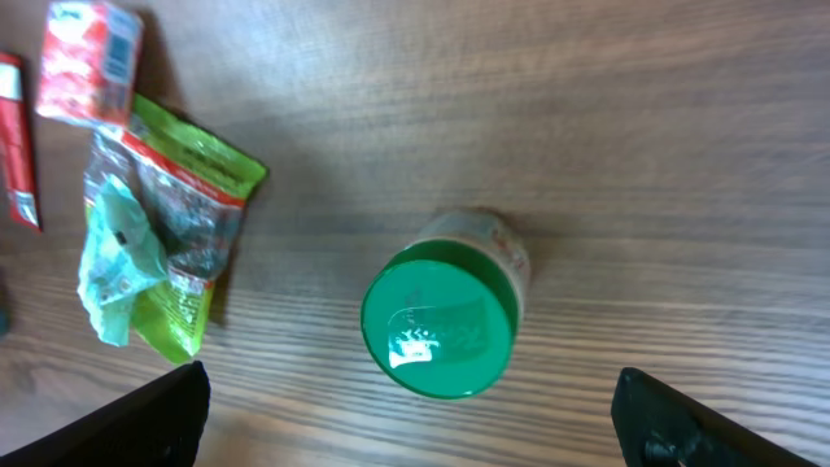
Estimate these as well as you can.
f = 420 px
Forward distance along the approach axis, fingertips to the green lid? No need to be exact. Tell me briefly. Answer: 7 centimeters forward.
Estimate how far the green lid sits to the left or right of the gripper tips. No need to be exact. Tell me briefly. Answer: 1 centimeter to the right or so.
